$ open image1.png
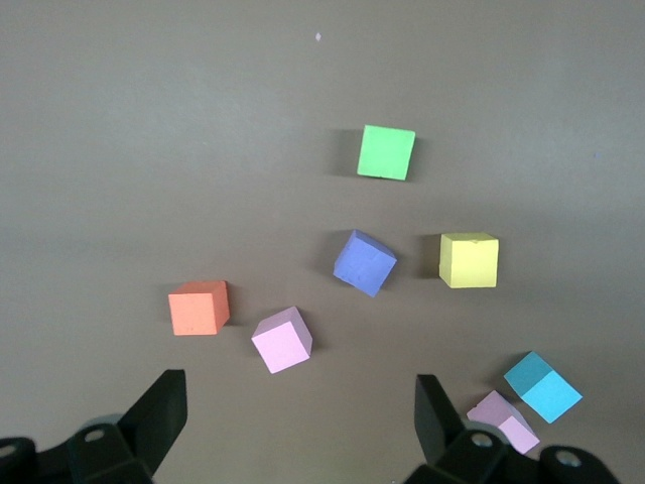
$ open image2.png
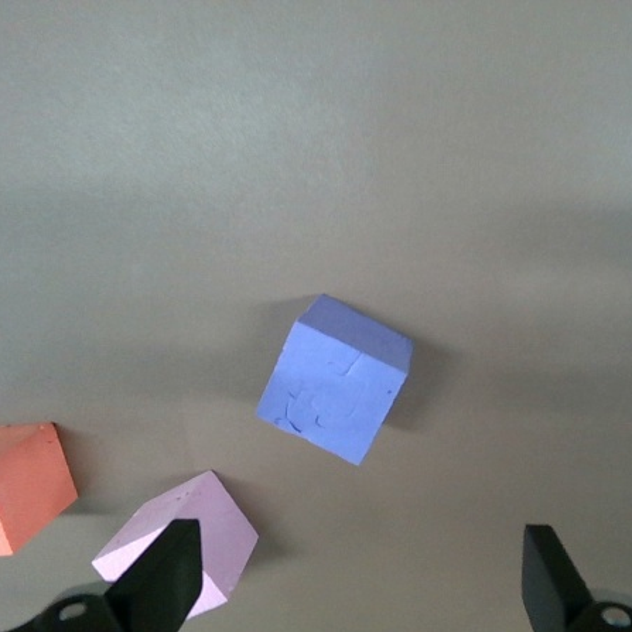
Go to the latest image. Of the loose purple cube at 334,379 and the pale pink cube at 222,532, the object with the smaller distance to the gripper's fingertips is the loose purple cube.
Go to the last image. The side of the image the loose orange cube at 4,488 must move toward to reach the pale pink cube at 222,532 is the right.
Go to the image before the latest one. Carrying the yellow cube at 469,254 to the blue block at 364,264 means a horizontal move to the left in the frame.
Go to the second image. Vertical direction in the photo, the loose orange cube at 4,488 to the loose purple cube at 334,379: up.
